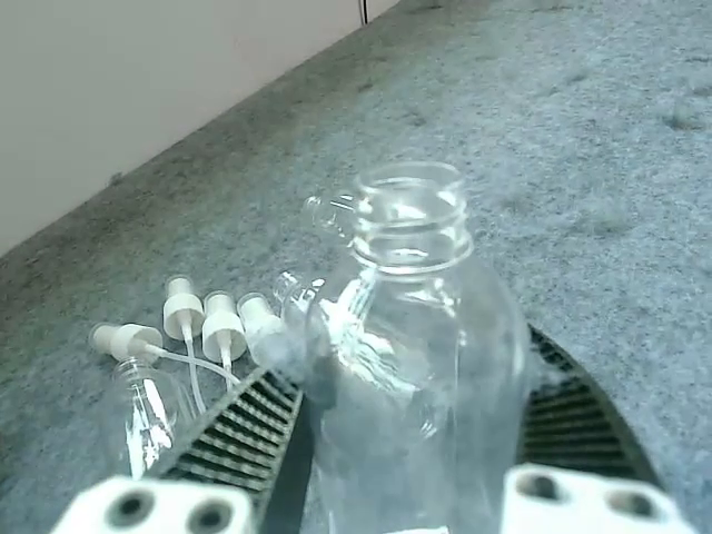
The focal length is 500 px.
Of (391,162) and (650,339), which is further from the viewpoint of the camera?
(391,162)

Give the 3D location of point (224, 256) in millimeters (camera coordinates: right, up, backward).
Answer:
(-89, 7, -342)

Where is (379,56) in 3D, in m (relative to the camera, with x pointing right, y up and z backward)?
(0.027, 0.229, -0.549)

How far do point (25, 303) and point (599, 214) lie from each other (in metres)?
0.384

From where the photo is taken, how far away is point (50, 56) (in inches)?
15.88

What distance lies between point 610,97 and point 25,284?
0.457 meters

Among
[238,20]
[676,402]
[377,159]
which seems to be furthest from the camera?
[238,20]

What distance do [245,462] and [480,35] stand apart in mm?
538

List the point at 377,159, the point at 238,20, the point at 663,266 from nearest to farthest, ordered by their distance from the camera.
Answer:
the point at 663,266, the point at 377,159, the point at 238,20

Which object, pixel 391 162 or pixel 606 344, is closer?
pixel 606 344

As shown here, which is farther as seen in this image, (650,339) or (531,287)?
(531,287)

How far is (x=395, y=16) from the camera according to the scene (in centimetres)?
63.7

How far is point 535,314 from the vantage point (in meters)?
0.247

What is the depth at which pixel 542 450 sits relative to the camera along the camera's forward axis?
89mm

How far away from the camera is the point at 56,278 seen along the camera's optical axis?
1.217ft

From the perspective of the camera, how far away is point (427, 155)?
1.237 ft

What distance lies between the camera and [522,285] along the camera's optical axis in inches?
10.32

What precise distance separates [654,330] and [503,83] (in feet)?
0.917

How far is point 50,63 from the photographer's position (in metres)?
0.405

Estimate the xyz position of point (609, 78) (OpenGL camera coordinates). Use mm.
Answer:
(200, 148, -398)

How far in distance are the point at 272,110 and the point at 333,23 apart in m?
0.183

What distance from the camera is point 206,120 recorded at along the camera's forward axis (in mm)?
522

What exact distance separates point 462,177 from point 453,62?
20.0cm
